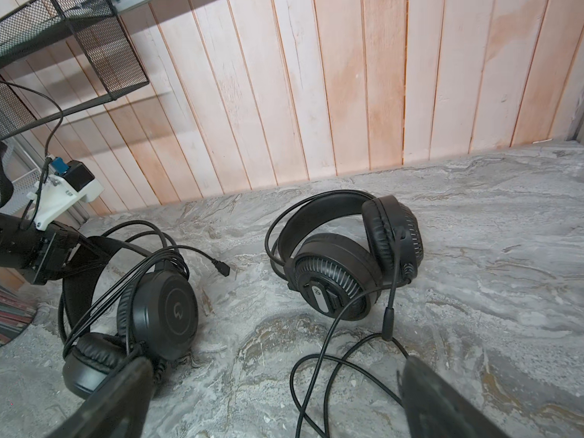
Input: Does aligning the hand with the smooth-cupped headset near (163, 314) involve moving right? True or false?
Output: False.
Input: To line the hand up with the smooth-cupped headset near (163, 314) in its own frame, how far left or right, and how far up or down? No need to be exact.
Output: Left by 0.12 m, down by 0.13 m.
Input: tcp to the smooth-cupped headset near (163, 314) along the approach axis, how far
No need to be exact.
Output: 0.15 m.
